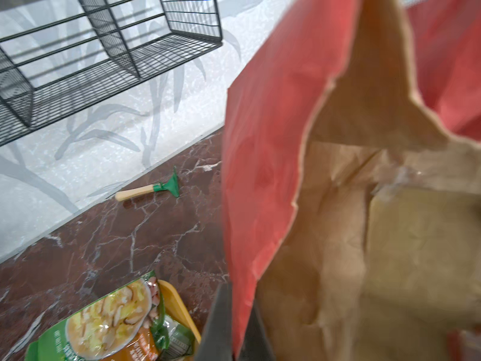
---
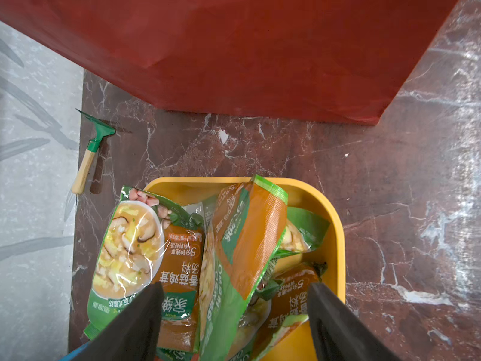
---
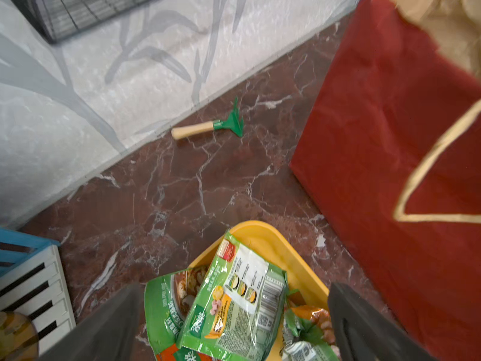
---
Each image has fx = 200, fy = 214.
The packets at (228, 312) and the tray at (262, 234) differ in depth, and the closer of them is the packets.
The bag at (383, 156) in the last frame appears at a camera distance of 0.183m.
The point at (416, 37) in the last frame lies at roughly 0.137m from the camera.
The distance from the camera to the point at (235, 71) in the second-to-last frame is 0.150m.
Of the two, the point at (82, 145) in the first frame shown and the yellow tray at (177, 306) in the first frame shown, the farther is the point at (82, 145) in the first frame shown.
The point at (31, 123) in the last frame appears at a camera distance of 0.315m.
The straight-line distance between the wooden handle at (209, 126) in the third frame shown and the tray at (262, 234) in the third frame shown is 0.242m.
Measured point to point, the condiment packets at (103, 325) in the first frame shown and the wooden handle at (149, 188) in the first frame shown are 0.282m apart.
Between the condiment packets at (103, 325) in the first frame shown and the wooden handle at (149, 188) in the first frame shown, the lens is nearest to the condiment packets.
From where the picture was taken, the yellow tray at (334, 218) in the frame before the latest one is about 0.166m away.
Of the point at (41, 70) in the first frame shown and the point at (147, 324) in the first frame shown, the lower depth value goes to the point at (147, 324) in the first frame shown.
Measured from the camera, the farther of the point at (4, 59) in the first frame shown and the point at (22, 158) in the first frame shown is the point at (22, 158) in the first frame shown.
